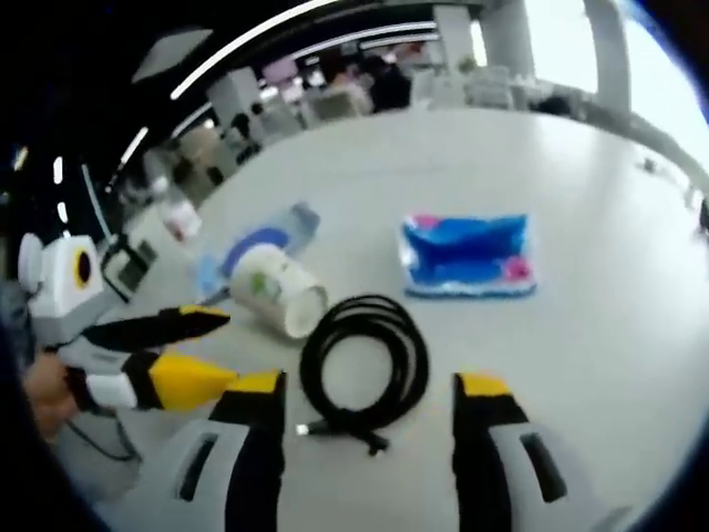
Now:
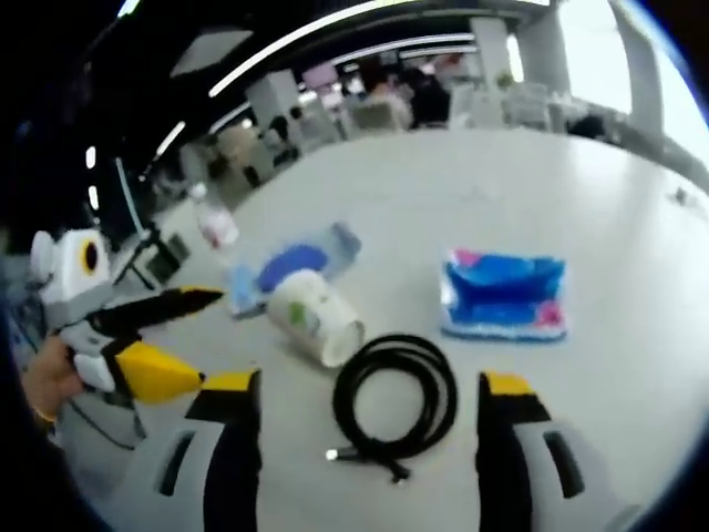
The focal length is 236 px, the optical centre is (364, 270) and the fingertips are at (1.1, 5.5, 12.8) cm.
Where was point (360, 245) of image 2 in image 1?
[319, 220]
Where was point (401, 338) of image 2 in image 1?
[366, 304]
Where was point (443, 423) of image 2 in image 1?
[416, 386]
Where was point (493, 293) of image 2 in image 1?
[455, 251]
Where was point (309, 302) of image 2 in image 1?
[270, 270]
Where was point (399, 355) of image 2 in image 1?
[365, 321]
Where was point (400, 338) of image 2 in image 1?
[365, 304]
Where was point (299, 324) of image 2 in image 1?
[261, 294]
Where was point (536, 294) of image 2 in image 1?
[501, 250]
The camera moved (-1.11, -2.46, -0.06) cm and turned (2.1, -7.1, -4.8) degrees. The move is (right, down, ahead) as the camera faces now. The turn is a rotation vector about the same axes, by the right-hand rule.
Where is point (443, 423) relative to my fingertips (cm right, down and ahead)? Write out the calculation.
Same point in image 1: (416, 386)
Lens distortion: too large to triangulate
Estimated depth ≈ 14.2 cm
Right of the camera ≈ 5.9 cm
Down from the camera ≈ 11.5 cm
Offset = (right, down, depth) − fingertips = (5.9, 11.5, 14.2) − (1.1, 5.5, 12.8) = (4.8, 6.0, 1.4) cm
Is that point where the fingertips would close? no
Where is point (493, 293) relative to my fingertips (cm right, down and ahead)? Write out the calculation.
Same point in image 1: (455, 251)
Lens distortion: too large to triangulate
Estimated depth ≈ 20.3 cm
Right of the camera ≈ 12.5 cm
Down from the camera ≈ 2.2 cm
Offset = (right, down, depth) − fingertips = (12.5, 2.2, 20.3) − (1.1, 5.5, 12.8) = (11.4, -3.3, 7.5) cm
Is that point where the fingertips would close? no
